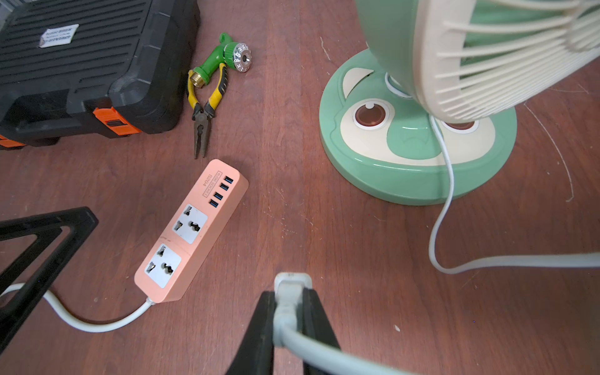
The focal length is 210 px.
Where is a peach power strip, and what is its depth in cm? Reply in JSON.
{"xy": [169, 267], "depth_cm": 24.0}
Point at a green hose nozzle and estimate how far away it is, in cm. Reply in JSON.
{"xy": [232, 52], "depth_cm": 33.9}
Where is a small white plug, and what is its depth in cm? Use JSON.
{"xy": [290, 283], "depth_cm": 9.5}
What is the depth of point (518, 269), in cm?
21.0
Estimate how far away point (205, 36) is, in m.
0.423
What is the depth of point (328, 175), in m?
0.275
